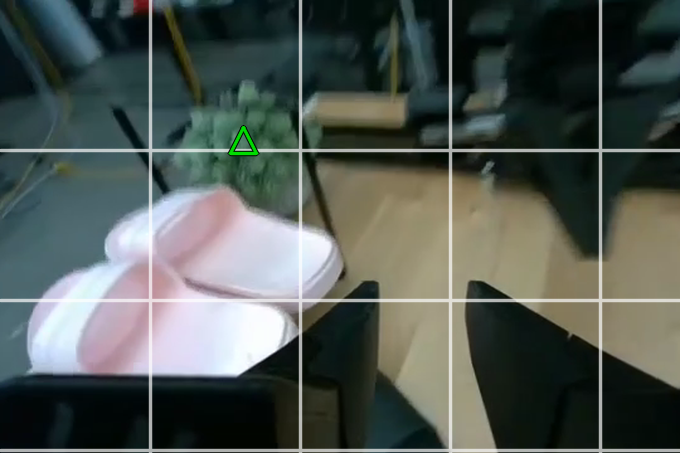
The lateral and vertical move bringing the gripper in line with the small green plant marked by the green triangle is 0.143 metres to the left and 0.003 metres up.
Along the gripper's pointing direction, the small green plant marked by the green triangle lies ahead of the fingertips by 0.304 metres.
